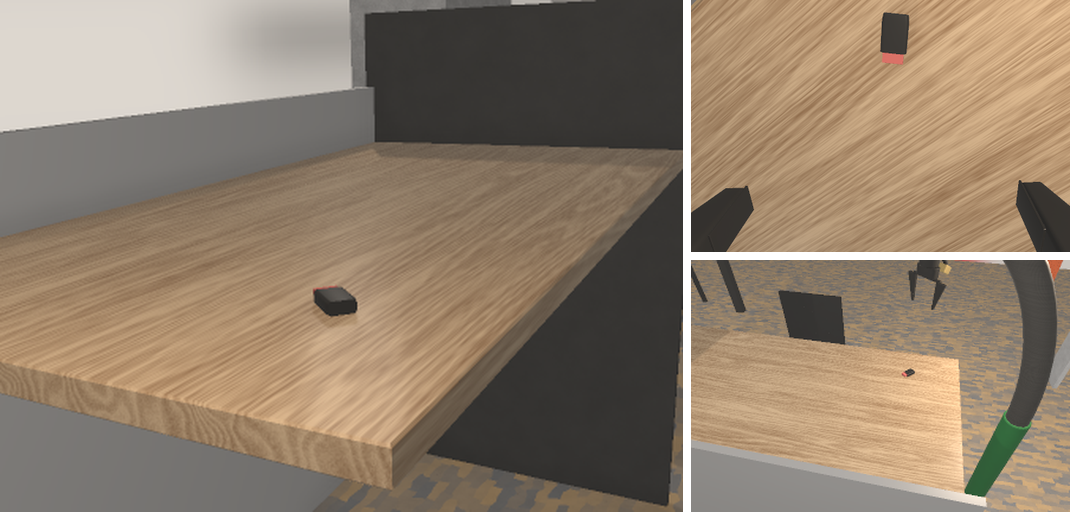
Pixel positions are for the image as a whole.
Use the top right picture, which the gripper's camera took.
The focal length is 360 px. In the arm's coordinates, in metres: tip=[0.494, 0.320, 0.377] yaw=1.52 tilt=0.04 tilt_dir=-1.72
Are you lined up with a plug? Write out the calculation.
Plug: pixel (894, 37)
Where the gripper would land: (915, 32)
Offset right in the picture ≈ -0.021 m
Offset up in the picture ≈ -0.003 m
Picture right, in the arm's axes = (cos(yaw), sin(yaw)) = (cos(1.52), sin(1.52)) = (0.051, 0.999)
Picture up, in the arm's axes = (-sin(yaw), cos(yaw)) = (-0.999, 0.051)
Move = offset right × picture right + offset up × picture up = -0.021 × (0.051, 0.999) + (-0.003) × (-0.999, 0.051) = (0.002, -0.021) m
New position = tip + move = (0.494, 0.320) + (0.002, -0.021) = (0.496, 0.299) m
Length of the move = √(0.002² + (-0.021)²) = 0.021 m
Lined up (within 0.02 m)? 0.021 ≥ 0.02, so no
